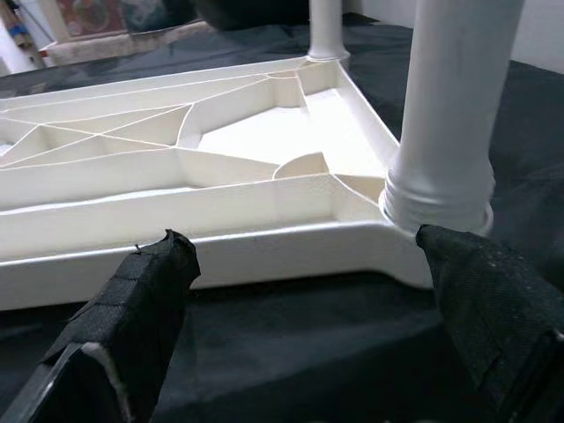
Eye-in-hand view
Looking at point x=92, y=315 and point x=199, y=367, the camera sits closer to point x=92, y=315.
Out of point x=378, y=226 and point x=487, y=243, closest to the camera is point x=487, y=243.
From where the picture was taken, point x=11, y=313 is about 0.170 m away.
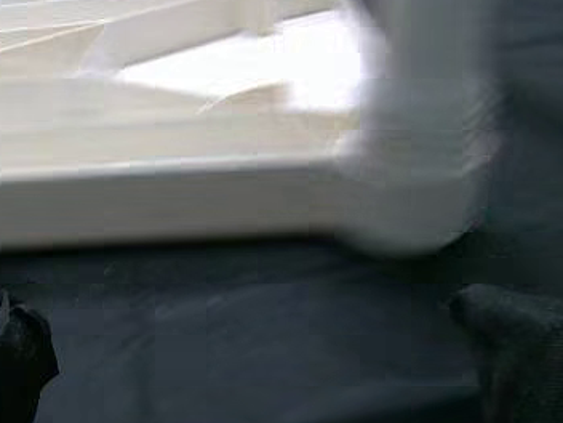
Looking at point x=464, y=223 and point x=458, y=5, the camera sits closer to point x=458, y=5.
Out of point x=227, y=337 and point x=285, y=29, closest to the camera is point x=227, y=337.
From where the picture was taken, point x=544, y=60 is about 0.383 m away.
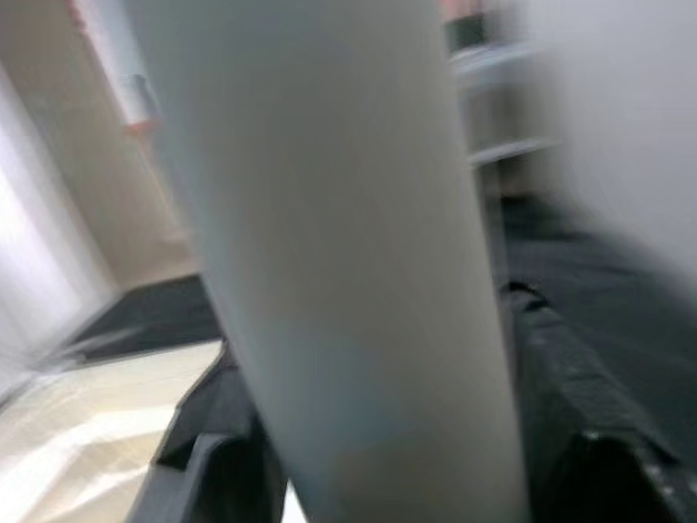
From where the picture was taken, point x=280, y=441 is about 0.061 m away.
